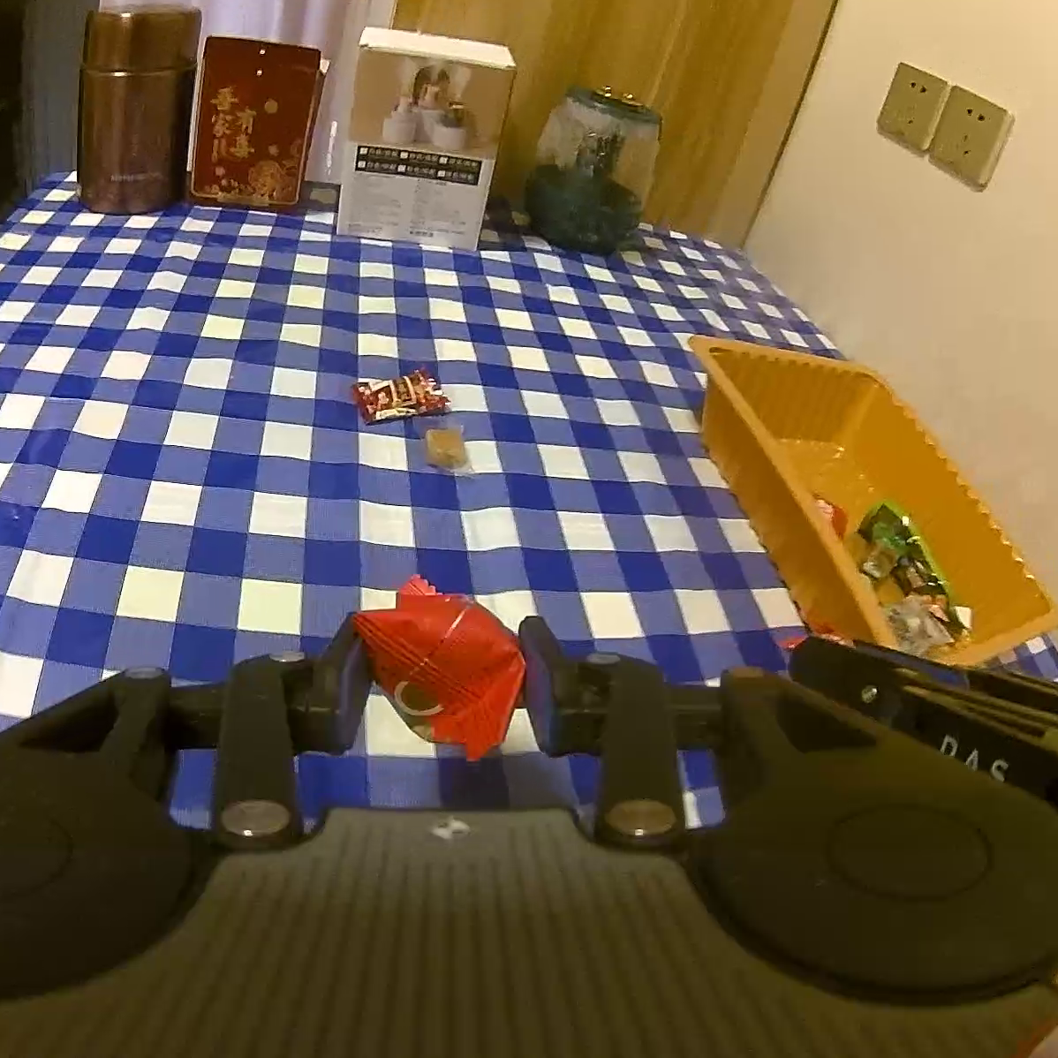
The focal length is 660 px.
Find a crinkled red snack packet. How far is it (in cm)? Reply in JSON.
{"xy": [444, 657], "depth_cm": 13.4}
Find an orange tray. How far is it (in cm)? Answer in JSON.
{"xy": [792, 426], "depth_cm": 46.7}
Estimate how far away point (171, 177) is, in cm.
54.3
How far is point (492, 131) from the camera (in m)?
0.519
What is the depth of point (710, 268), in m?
0.708
